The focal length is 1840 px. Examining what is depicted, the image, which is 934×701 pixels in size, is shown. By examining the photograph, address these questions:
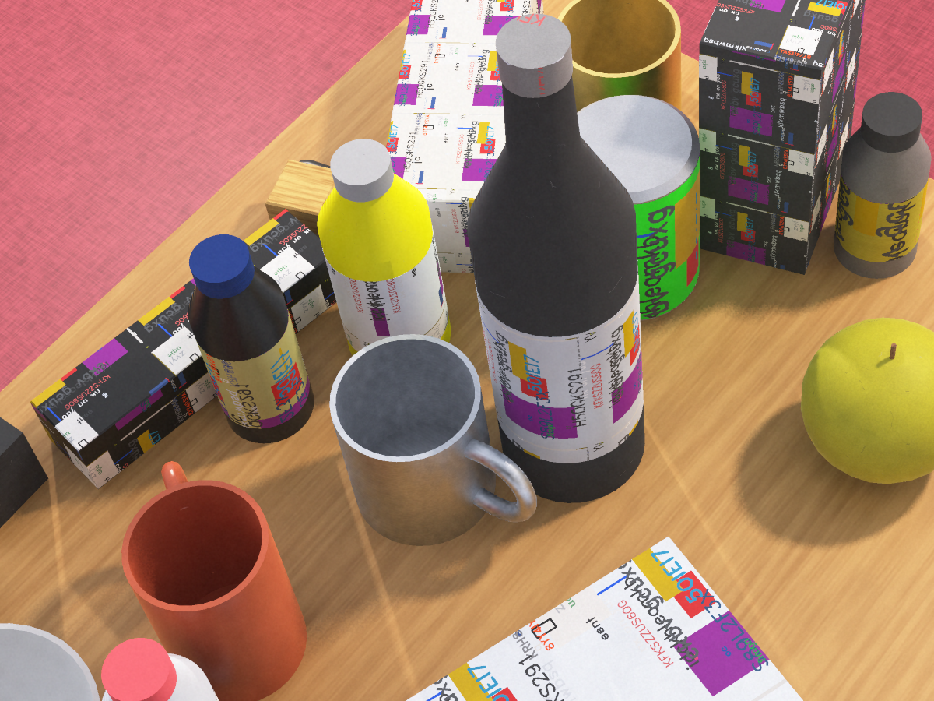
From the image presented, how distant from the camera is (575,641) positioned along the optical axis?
2.917ft

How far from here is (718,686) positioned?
0.869 meters

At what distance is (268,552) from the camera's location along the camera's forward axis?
0.844 metres

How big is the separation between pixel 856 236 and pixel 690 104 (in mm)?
158

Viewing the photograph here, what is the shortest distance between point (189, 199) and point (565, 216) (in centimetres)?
125.0

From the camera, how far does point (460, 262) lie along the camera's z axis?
3.413 feet

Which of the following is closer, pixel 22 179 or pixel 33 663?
pixel 33 663

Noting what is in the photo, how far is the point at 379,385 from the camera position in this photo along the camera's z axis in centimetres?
94.9

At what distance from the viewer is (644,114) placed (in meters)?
0.957

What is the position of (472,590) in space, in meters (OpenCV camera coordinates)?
(0.003, 0.122, 0.933)

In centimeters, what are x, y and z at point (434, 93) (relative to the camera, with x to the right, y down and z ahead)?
(-1.8, -14.6, 104.2)

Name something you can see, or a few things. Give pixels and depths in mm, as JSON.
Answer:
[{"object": "mug", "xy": [203, 565], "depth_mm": 921}]

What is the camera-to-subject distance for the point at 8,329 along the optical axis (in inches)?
75.13

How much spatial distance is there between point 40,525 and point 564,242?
0.357 m

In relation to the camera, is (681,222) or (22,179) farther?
(22,179)

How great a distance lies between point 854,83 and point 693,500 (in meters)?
0.250

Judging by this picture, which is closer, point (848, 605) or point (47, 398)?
point (848, 605)

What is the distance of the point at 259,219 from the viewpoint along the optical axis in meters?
1.087
